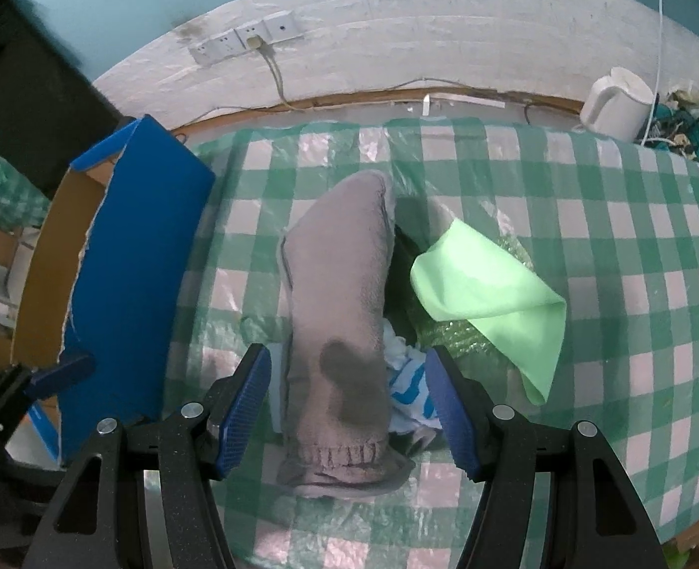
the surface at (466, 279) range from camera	20.9 cm.
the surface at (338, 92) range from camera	76.9 cm.
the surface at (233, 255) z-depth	26.0 cm.
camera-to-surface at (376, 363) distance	14.9 cm.
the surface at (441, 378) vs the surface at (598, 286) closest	The surface at (441, 378).
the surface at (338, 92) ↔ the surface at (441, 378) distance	89.1 cm.
